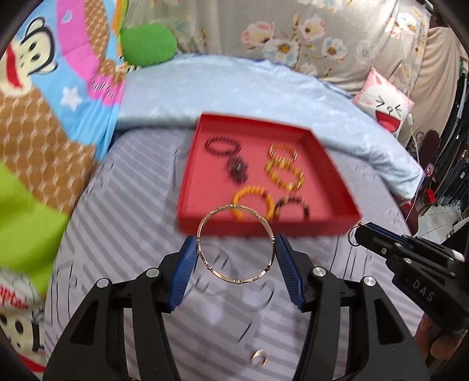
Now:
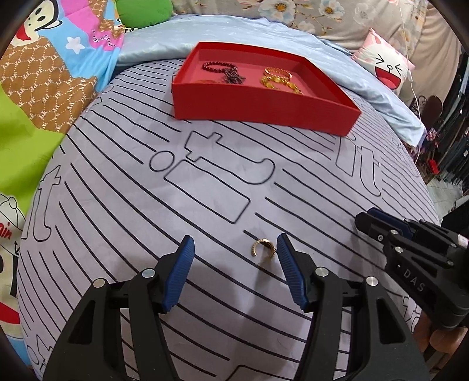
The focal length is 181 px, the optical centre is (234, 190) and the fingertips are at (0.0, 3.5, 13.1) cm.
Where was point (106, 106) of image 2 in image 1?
[108, 193]
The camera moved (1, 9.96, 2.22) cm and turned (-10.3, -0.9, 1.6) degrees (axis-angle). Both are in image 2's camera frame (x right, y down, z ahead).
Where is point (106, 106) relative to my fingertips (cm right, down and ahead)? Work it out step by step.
Same point in image 1: (108, 193)
Lens distortion: too large to triangulate
Estimated depth ≈ 20.3 cm
Right of the camera ≈ -19.7 cm
Down from the camera ≈ -12.9 cm
Offset = (right, down, depth) - fingertips = (-19.7, -12.9, 20.3) - (0.0, 3.5, 13.1) = (-19.7, -16.4, 7.2) cm
Would the fingertips close on that exact spot? no
